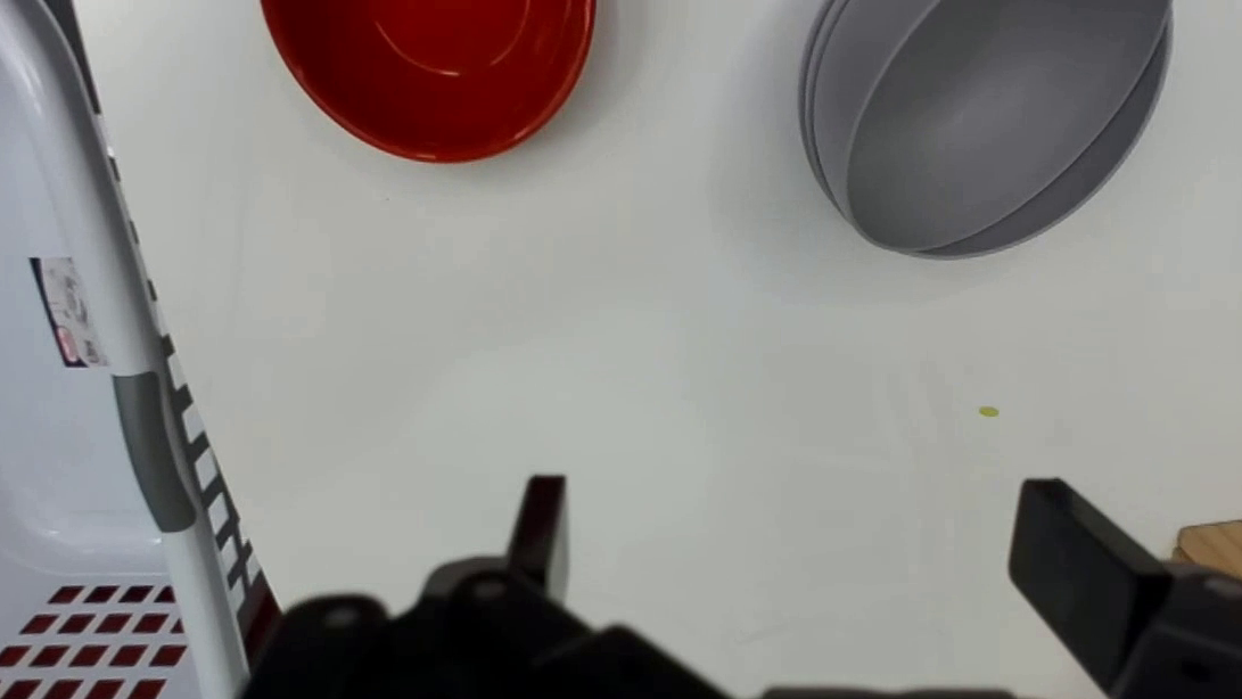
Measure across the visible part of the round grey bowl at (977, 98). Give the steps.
Physical size ≈ 16.8 cm
Opposite edges: (804, 128), (1142, 128)
Size in pixels = 1142 - 804 = 338 px
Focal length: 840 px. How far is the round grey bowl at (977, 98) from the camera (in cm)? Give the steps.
Distance = focal length * physical size / size in pixels = 840 * 16.8 / 338 = 41.8 cm
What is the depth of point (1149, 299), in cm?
54.5
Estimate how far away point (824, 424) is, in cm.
58.7
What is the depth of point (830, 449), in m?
0.597
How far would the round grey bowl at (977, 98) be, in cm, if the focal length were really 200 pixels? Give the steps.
Distance = focal length * physical size / size in pixels = 200 * 16.8 / 338 = 9.9 cm
